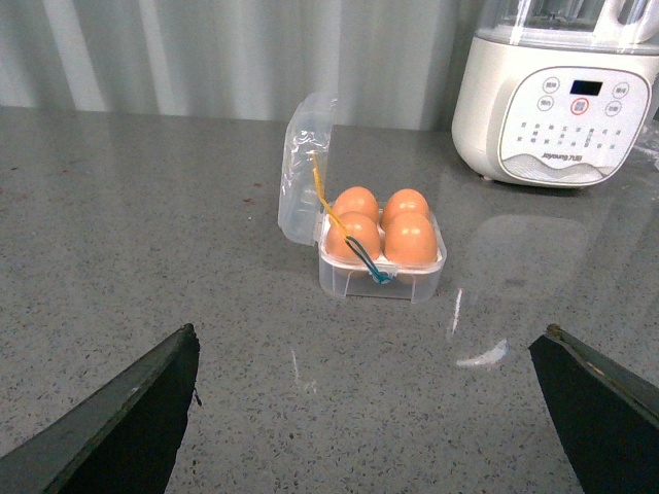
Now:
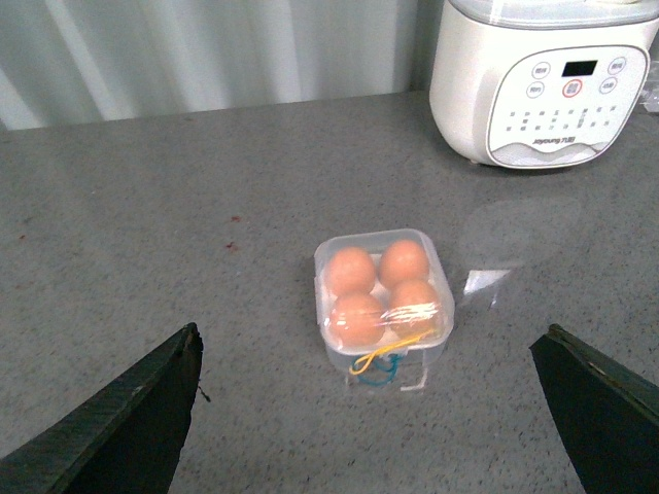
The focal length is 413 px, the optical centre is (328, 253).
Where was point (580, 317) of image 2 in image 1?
[574, 292]
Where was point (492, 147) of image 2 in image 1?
[503, 156]
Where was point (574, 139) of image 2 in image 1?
[581, 158]
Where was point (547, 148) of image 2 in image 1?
[555, 164]
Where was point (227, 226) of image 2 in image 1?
[248, 189]
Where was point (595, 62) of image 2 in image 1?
[601, 83]
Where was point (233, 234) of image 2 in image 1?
[252, 193]
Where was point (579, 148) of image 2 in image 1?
[586, 169]
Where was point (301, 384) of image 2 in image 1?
[289, 298]
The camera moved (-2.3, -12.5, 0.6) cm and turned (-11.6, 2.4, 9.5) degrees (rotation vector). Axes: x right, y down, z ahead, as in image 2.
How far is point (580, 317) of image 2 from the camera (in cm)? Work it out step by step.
In image 1: (574, 292)
Lens distortion: small
Corrected for the turn = (574, 292) rotated by (11.6, -2.4, -9.5) degrees = (550, 169)
Disparity in y = 169 - 317 = -148 px
Pixels from centre = 169 - 253 = -84 px
Depth = (focal length · move down - pixels from centre · move ahead) / disparity = (413 · (-12.5) - (-84) · 0.6) / (-148) = (-5162.5 - (-50.4)) / (-148) = -5112.1 / (-148) = 34.5 cm
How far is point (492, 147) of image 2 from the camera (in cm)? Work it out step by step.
In image 1: (503, 156)
Lens distortion: small
Corrected for the turn = (503, 156) rotated by (11.6, -2.4, -9.5) degrees = (469, 36)
Disparity in y = 36 - 147 = -111 px
Pixels from centre = 36 - 253 = -217 px
Depth = (focal length · move down - pixels from centre · move ahead) / disparity = (413 · (-12.5) - (-217) · 0.6) / (-111) = (-5162.5 - (-130.2)) / (-111) = -5032.3 / (-111) = 45.3 cm
